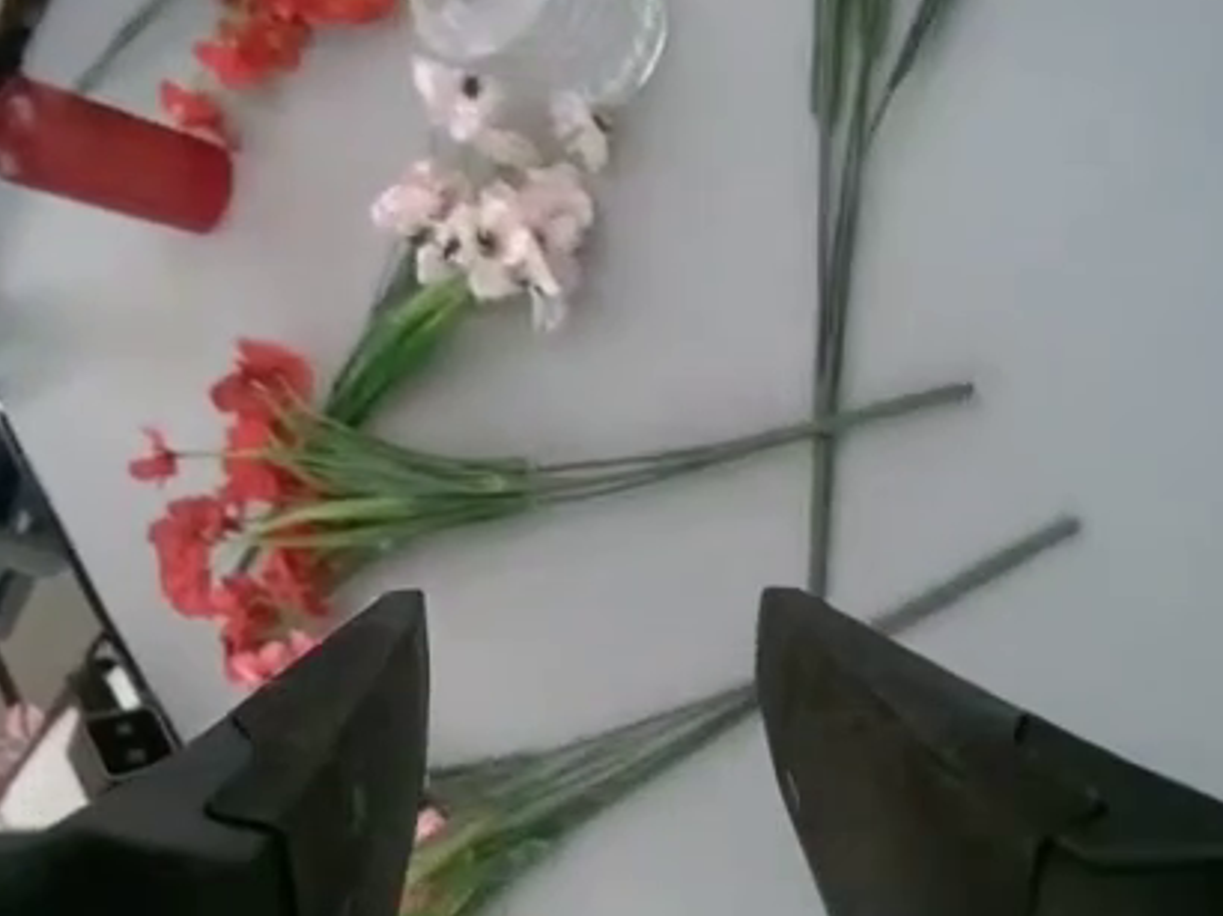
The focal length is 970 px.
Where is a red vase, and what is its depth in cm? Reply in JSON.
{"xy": [102, 150], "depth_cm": 47.6}
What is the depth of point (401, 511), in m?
0.41
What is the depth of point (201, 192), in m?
0.52
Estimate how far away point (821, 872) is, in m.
0.09
